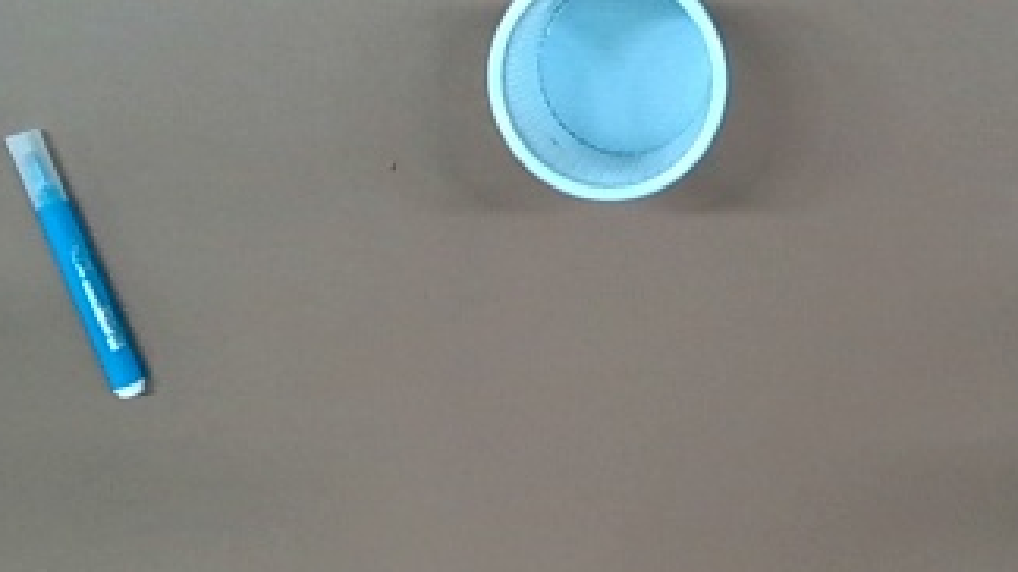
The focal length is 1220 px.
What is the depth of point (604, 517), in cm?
61.4
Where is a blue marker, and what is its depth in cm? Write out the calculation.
Position in the image: (70, 253)
Edges: (20, 132), (135, 394)
Span in the image = sqrt((135 - 20)^2 + (394 - 132)^2) = 286 px
Real span ≈ 13.3 cm
Distance from the camera = focal length * real span / span in the image = 1220 * 13.3 / 286 = 56.7 cm
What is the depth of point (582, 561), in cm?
62.1
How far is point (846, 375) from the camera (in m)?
0.589
